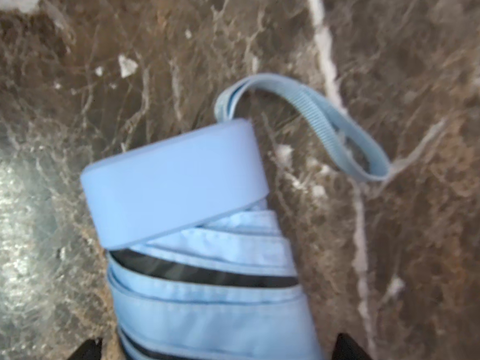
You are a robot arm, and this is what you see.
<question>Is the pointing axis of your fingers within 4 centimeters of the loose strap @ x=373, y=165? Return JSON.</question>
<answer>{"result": false}</answer>
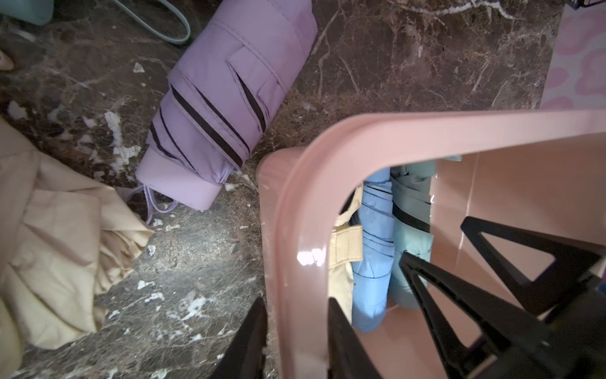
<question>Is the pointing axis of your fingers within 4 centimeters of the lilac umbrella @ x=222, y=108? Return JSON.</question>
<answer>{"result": false}</answer>
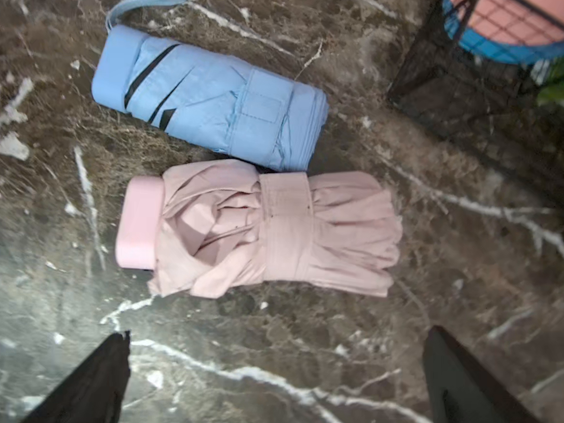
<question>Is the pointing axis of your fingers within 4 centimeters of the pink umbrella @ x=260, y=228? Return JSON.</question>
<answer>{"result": true}</answer>
